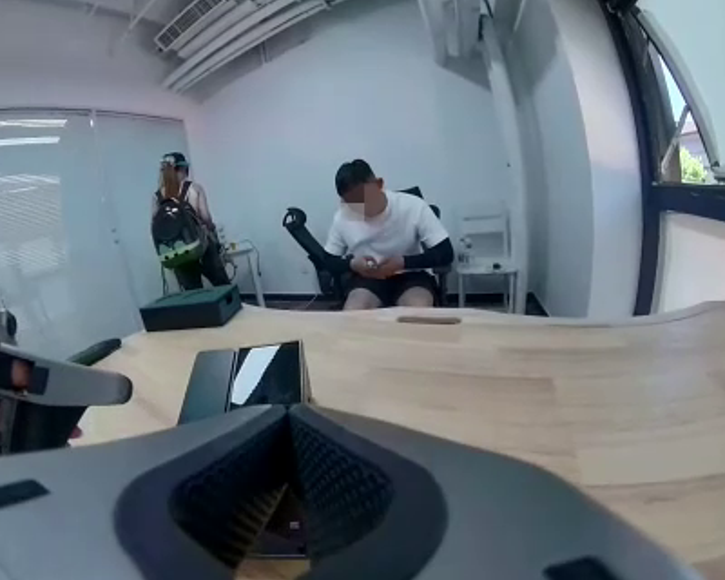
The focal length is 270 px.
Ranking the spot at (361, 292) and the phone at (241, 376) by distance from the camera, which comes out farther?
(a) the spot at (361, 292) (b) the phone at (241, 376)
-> (a) the spot at (361, 292)
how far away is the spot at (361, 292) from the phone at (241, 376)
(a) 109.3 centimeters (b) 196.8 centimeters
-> (a) 109.3 centimeters
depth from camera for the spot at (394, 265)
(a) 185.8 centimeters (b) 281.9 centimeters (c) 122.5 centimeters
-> (c) 122.5 centimeters
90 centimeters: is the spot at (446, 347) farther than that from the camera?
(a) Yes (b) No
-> (b) No
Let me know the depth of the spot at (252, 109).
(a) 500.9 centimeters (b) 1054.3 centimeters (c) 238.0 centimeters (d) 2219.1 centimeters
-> (c) 238.0 centimeters
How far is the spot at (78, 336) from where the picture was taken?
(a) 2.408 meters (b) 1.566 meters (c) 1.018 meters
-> (b) 1.566 meters
